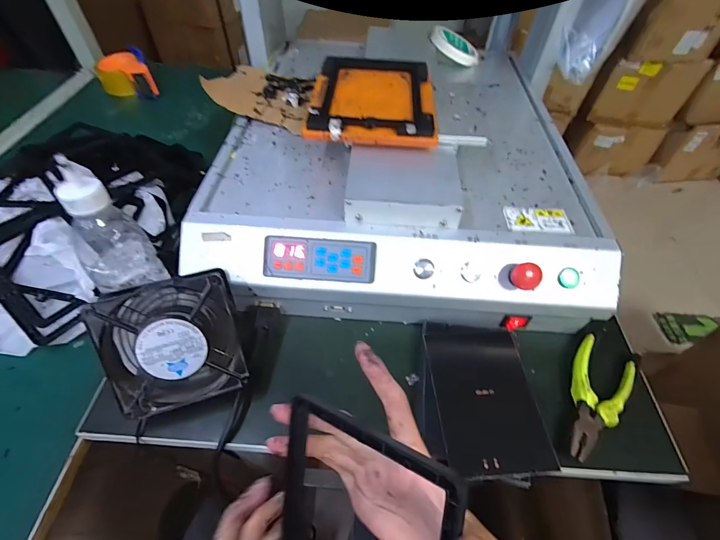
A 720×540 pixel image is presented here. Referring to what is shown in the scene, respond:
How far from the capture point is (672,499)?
2.202 ft

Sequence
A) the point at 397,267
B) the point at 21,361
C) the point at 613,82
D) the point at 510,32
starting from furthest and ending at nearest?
1. the point at 613,82
2. the point at 510,32
3. the point at 21,361
4. the point at 397,267

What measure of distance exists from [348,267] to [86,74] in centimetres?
92.6

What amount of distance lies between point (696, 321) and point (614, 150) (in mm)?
918

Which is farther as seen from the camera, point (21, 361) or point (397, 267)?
point (21, 361)

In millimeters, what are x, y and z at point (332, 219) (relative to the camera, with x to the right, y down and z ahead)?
(-30, -54, 384)

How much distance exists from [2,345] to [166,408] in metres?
0.241

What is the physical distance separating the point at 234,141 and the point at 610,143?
199.0 cm

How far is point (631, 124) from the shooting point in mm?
1715

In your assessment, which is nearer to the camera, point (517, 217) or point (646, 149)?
point (517, 217)

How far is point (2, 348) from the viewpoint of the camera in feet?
1.355

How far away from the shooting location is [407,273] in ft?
1.213

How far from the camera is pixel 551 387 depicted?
385 millimetres

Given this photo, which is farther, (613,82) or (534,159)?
(613,82)

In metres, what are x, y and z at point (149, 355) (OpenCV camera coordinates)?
(-0.195, 0.079, 0.330)

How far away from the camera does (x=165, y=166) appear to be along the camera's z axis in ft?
1.815

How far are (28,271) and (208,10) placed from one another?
1.528 m

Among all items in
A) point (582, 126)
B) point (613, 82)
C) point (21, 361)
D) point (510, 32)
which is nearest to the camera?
point (21, 361)

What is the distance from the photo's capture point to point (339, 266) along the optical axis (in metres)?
0.369

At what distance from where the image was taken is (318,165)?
0.444 m

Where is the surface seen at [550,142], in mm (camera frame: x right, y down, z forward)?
(263, -176, 494)

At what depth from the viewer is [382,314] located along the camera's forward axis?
443 millimetres

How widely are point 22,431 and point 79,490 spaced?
806 mm
